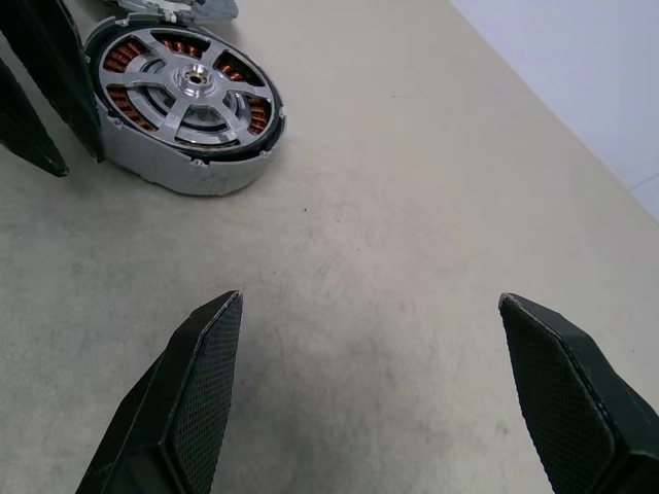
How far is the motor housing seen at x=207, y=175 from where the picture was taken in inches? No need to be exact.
About 7 in.
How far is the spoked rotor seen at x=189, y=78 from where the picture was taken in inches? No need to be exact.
About 7 in.
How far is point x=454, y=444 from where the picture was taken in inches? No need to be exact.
About 8 in.
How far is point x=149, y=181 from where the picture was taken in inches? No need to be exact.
About 7 in.
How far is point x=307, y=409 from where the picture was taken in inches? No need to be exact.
About 7 in.
